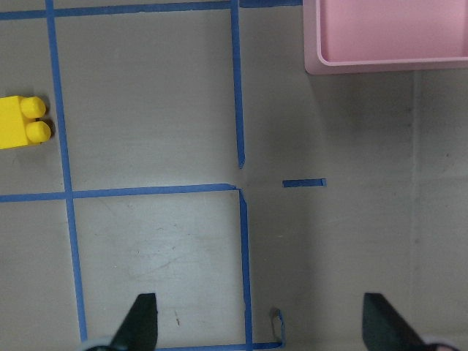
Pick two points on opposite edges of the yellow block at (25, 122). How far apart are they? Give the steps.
True size ~ 6.1 cm
Edge pixels: (25, 98), (25, 145)
Size in pixels = 145 - 98 = 47 px
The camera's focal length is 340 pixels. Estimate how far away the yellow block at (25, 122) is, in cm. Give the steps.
Depth = focal length * true size / size in pixels = 340 * 6.1 / 47 = 44.1 cm
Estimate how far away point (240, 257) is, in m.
0.484
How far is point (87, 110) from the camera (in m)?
0.456
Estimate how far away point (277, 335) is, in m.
0.500
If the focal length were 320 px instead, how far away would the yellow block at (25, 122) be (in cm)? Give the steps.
Depth = focal length * true size / size in pixels = 320 * 6.1 / 47 = 41.5 cm
